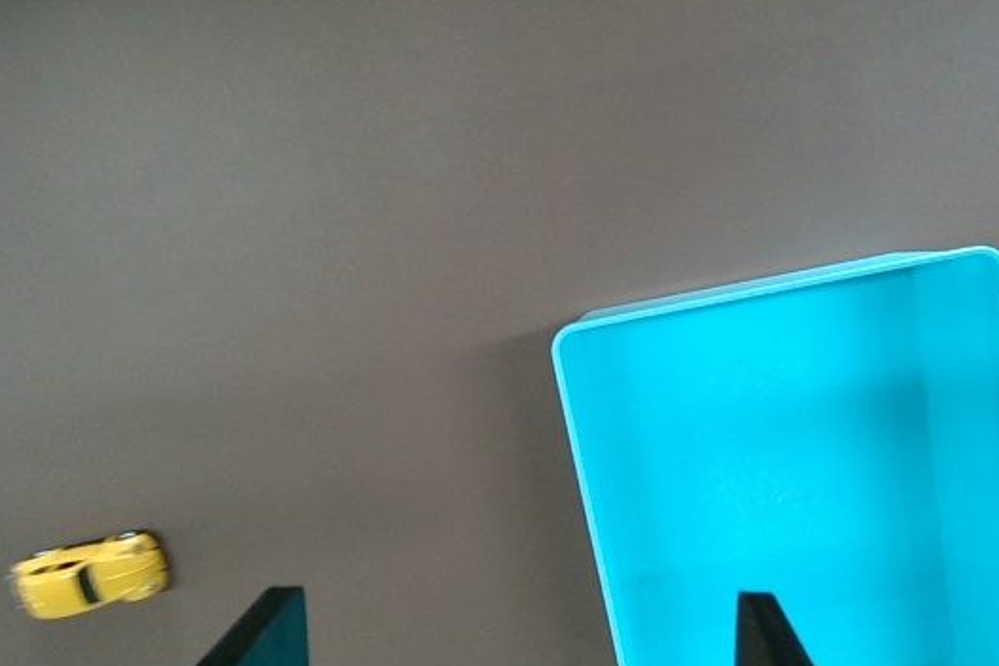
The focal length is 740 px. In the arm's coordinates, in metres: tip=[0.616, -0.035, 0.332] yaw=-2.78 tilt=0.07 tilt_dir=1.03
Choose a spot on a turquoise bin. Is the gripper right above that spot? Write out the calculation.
Turquoise bin: pixel (799, 509)
Spot straight below the gripper: (580, 362)
Offset right in the picture ≈ 0.151 m
Offset up in the picture ≈ -0.114 m
Picture right, in the arm's axes = (cos(yaw), sin(yaw)) = (cos(-2.78), sin(-2.78)) = (-0.935, -0.354)
Picture up, in the arm's axes = (-sin(yaw), cos(yaw)) = (0.354, -0.935)
Move = offset right × picture right + offset up × picture up = 0.151 × (-0.935, -0.354) + (-0.114) × (0.354, -0.935) = (-0.182, 0.053) m
New position = tip + move = (0.616, -0.035) + (-0.182, 0.053) = (0.434, 0.018) m
Distance to move = √((-0.182)² + 0.053²) = 0.190 m
Lined up (within 0.02 m)? 0.190 ≥ 0.02, so no
